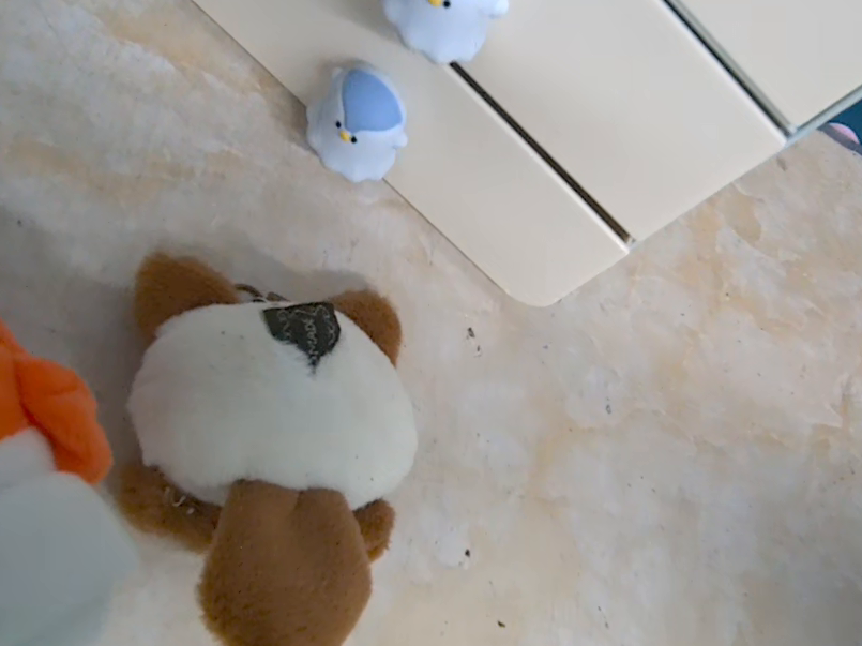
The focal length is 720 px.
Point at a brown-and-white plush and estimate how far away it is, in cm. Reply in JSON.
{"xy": [267, 402], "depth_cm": 17.1}
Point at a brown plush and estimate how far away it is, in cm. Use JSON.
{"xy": [288, 545], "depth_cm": 16.5}
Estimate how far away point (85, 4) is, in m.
0.222
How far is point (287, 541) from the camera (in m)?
0.166
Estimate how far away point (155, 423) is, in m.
0.170
